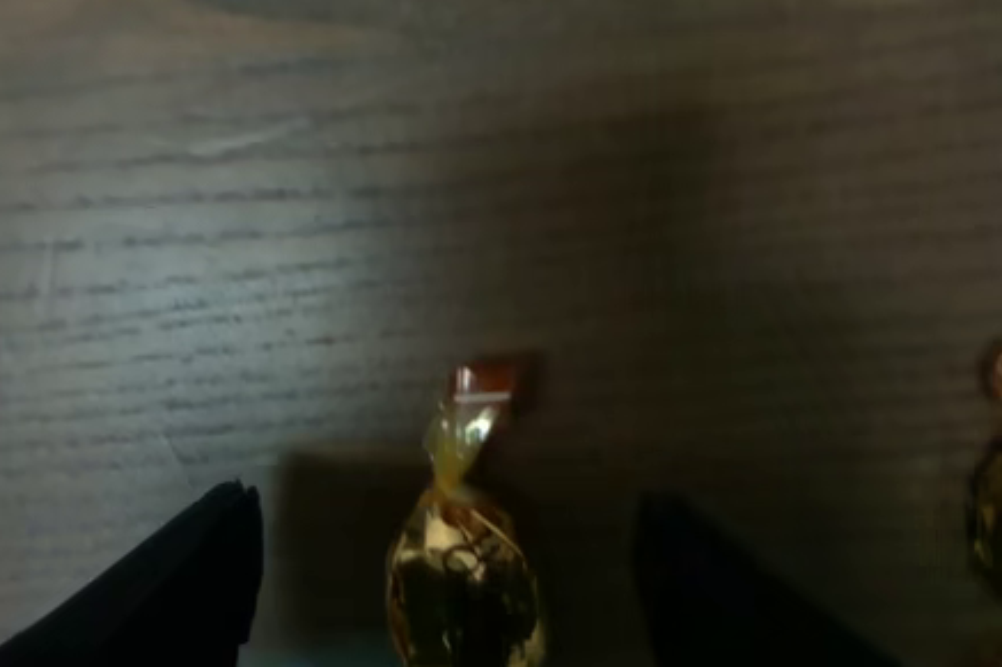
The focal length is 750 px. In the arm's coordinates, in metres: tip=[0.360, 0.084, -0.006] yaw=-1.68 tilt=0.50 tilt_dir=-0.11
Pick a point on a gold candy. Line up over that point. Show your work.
Gold candy: pixel (462, 574)
Spot straight below the gripper: (459, 488)
Gap right in the picture ~ 0.001 m
Gap up in the picture ~ -0.010 m
Picture right, in the arm's axes = (cos(yaw), sin(yaw)) = (cos(-1.68), sin(-1.68)) = (-0.109, -0.994)
Picture up, in the arm's axes = (-sin(yaw), cos(yaw)) = (0.994, -0.109)
Move = gap right * picture right + gap up * picture up = 0.001 * (-0.109, -0.994) + (-0.010) * (0.994, -0.109) = (-0.010, 0.000) m
Goal = tip + move = (0.360, 0.084) + (-0.010, 0.000) = (0.350, 0.084) m
Distance to move = sqrt((-0.010)**2 + 0.000**2) = 0.010 m
Lined up to begin with (within 0.02 m)? 0.010 < 0.02, so yes
